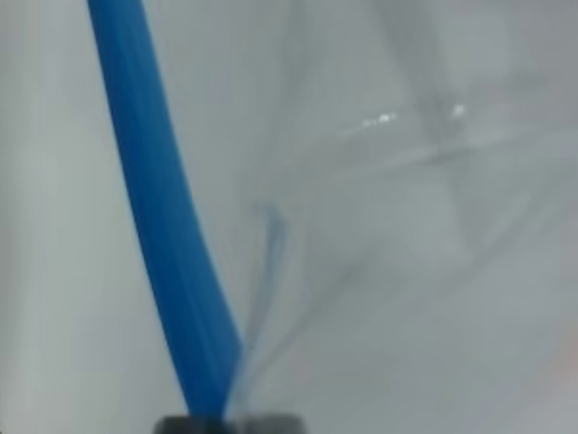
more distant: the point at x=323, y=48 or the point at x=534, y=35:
point at x=323, y=48
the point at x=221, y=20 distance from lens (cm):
46
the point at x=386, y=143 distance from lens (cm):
39
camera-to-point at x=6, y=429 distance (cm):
60
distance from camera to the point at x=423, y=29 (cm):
39
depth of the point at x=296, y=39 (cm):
43
